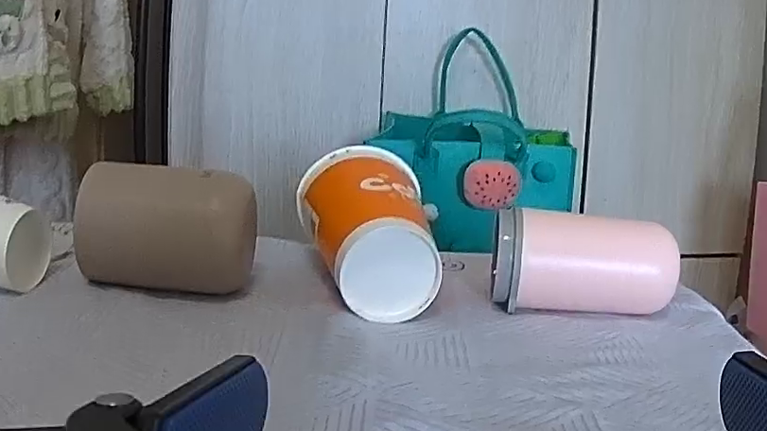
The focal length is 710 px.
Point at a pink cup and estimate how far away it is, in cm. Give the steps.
Location: (586, 260)
Opposite edges: (494, 259), (680, 264)
Apparent span = √((680 - 494)² + (264 - 259)²) = 186 px
Actual span ≈ 11.5 cm
Depth = focal length × actual span / apparent span = 710 × 11.5 / 186 = 43.9 cm
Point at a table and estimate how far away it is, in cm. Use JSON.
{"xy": [8, 393], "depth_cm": 24.7}
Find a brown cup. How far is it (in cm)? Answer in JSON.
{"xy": [165, 227], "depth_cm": 37.2}
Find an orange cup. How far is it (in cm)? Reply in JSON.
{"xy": [374, 237], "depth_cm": 37.8}
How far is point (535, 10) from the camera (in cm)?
114.0
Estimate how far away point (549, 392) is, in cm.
31.9
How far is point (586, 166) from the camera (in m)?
1.207
